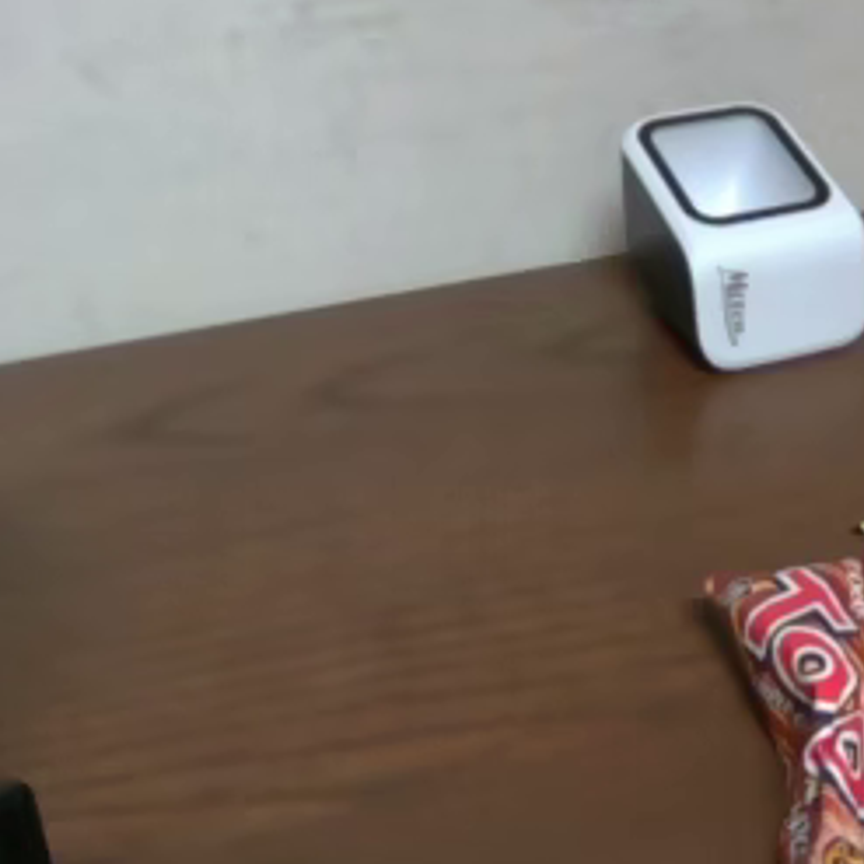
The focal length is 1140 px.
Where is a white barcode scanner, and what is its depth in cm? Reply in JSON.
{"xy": [746, 232], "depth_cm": 50.1}
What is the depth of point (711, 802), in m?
0.312
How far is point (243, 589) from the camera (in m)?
0.409
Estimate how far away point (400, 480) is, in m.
0.465
